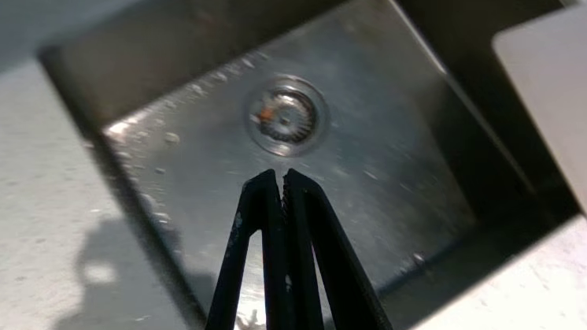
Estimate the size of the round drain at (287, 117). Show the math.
Actual span ≈ 10.7 cm
Opposite edges: (260, 90), (313, 143)
Span in pixels = √((313 − 260)² + (143 − 90)²) = 75 px
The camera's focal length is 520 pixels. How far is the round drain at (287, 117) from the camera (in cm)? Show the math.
Distance from the camera = focal length × actual span ÷ span in pixels = 520 × 10.7 ÷ 75 = 74.2 cm
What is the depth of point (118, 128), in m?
0.693
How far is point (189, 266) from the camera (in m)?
0.659
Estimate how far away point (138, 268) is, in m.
0.418
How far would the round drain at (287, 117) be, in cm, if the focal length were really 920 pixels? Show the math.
Distance from the camera = focal length × actual span ÷ span in pixels = 920 × 10.7 ÷ 75 = 131.3 cm
